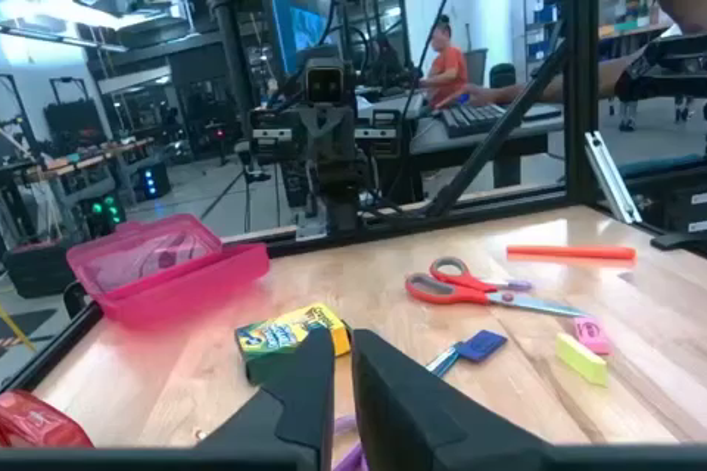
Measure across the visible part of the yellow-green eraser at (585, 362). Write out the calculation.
Physical span ≈ 4.7 cm
Endpoints: (556, 342), (608, 379)
Span in pixels = √((608 - 556)² + (379 - 342)²) = 64 px
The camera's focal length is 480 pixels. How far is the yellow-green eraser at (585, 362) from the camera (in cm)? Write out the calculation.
Depth = focal length · physical span / span in pixels = 480 · 4.7 / 64 = 35.2 cm
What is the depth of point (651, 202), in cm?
70.1
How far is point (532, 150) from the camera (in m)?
1.048
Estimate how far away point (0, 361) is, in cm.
264.4
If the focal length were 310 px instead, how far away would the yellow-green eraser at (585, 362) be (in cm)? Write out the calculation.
Depth = focal length · physical span / span in pixels = 310 · 4.7 / 64 = 22.8 cm
